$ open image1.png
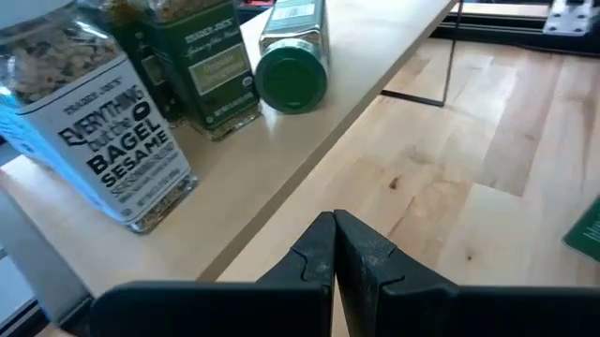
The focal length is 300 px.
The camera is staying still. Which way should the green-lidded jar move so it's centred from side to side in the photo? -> right
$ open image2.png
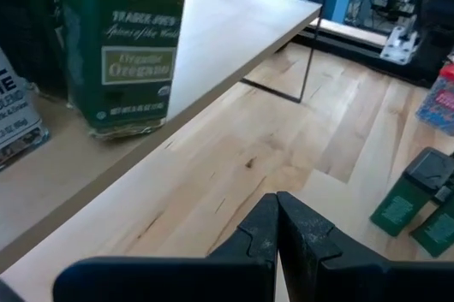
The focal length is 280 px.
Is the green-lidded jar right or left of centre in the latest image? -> right
